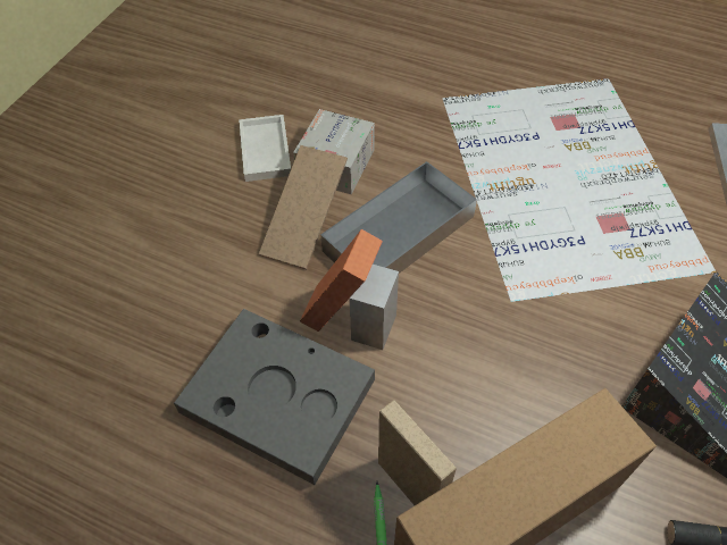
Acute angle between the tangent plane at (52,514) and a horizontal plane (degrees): 0
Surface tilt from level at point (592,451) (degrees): 0
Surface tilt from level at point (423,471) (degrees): 90
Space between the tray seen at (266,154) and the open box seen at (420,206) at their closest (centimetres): 10.3
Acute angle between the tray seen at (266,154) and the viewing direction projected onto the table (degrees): 9
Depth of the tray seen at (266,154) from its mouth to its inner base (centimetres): 0.8
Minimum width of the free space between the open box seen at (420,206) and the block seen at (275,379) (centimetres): 7.9
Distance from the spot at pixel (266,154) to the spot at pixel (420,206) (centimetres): 18.7
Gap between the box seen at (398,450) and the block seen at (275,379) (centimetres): 3.8
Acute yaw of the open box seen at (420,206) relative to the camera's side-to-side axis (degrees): 42
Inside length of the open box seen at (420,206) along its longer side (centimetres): 14.4
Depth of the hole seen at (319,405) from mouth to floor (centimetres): 0.6
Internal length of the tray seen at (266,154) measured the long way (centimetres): 8.0
